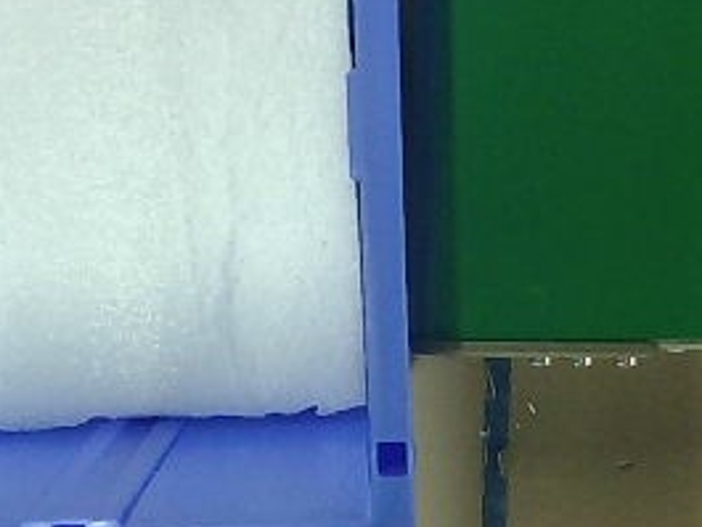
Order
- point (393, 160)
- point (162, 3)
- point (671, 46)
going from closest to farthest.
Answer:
point (393, 160) < point (671, 46) < point (162, 3)

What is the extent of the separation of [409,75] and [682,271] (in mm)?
110

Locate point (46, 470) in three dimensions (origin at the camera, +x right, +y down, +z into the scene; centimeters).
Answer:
(-10.4, 7.0, 41.2)

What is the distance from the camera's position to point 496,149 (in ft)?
1.336

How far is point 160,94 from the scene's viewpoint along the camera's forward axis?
1.443ft

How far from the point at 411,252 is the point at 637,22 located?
0.103 meters

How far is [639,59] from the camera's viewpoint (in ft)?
1.327

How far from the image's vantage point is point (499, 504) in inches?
19.27

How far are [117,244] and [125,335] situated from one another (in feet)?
0.109

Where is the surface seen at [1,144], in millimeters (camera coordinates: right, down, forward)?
(-127, -43, 442)

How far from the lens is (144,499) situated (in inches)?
14.76

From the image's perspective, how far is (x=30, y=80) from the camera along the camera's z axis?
0.440 metres

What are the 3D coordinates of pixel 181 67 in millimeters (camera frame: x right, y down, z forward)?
(-61, -70, 439)

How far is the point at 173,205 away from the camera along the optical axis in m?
0.444

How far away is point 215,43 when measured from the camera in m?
0.438

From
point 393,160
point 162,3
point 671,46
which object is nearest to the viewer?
point 393,160

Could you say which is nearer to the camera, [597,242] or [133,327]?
[597,242]

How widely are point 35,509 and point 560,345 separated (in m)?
0.178

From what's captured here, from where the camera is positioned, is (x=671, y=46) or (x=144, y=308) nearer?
(x=671, y=46)

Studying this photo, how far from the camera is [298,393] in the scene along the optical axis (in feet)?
1.478

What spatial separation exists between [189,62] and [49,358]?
12.0 cm

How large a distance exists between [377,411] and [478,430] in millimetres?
149
